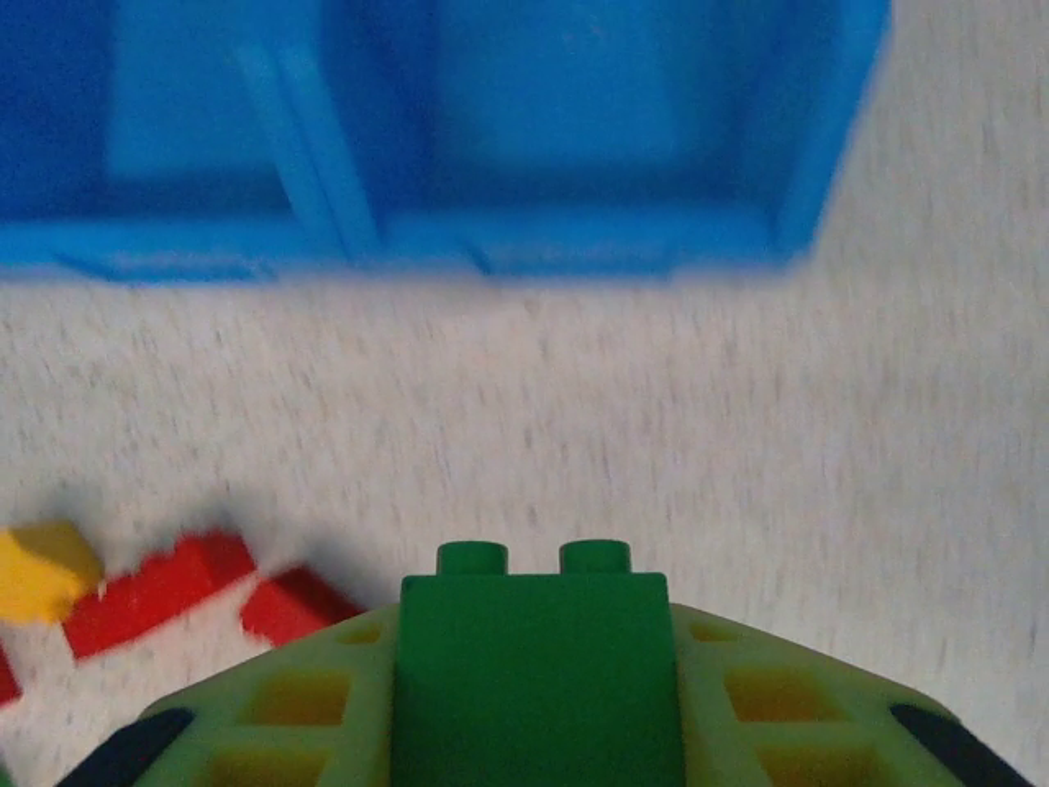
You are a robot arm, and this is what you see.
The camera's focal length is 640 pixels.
Which should a helper touch first if told to work through the objects from left to right in this photo, the red lego at [205, 564] or the green lego at [533, 679]? Answer in JSON. Answer: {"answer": "the red lego"}
To widen the gap between the green lego at [533, 679] and the red lego at [205, 564] by nudging only the red lego at [205, 564], which side of the red lego at [205, 564] do you touch, left or right, in the camera's view? Answer in JSON. Answer: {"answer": "right"}
